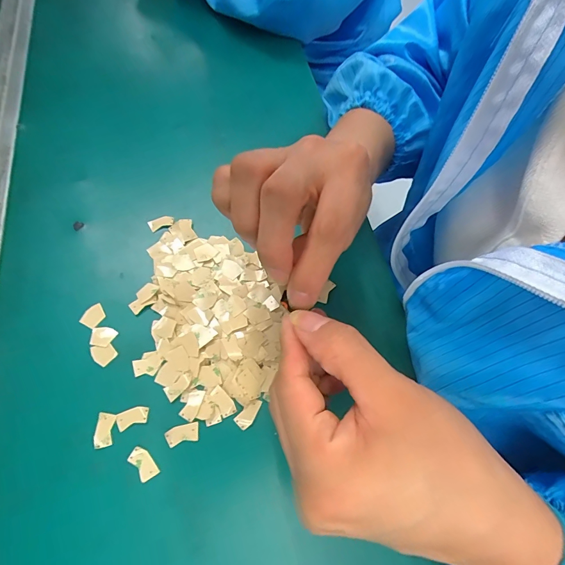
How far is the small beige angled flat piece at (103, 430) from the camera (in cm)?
22.7
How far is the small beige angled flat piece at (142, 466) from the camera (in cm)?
22.0
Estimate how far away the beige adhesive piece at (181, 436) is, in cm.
22.9
